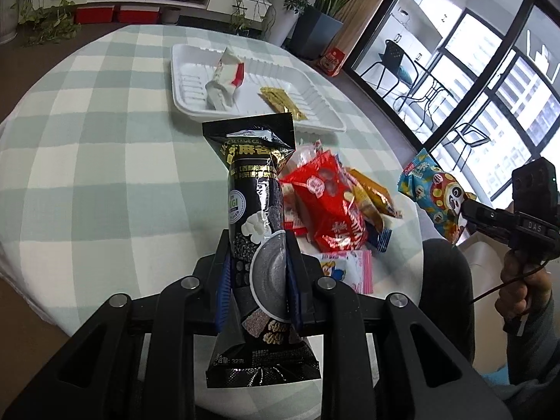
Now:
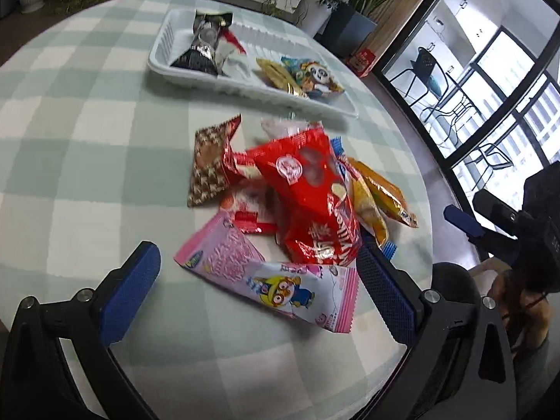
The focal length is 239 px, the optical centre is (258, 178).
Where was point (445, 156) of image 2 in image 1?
[422, 141]
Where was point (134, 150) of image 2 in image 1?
[186, 185]
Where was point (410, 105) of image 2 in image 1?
[383, 96]
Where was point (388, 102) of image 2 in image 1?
[360, 97]
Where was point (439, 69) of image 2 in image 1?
[408, 59]
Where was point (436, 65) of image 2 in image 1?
[404, 55]
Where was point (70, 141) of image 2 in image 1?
[126, 185]
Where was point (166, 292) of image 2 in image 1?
hidden
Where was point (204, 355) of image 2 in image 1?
hidden
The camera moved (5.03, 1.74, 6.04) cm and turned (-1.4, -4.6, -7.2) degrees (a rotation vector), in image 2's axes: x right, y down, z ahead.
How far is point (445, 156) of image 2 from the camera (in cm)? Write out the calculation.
In image 1: (422, 141)
Lens distortion: too large to triangulate
Depth ≈ 187.6 cm
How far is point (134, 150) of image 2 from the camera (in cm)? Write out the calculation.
In image 1: (186, 185)
Lens distortion: too large to triangulate
Depth ≈ 18.1 cm
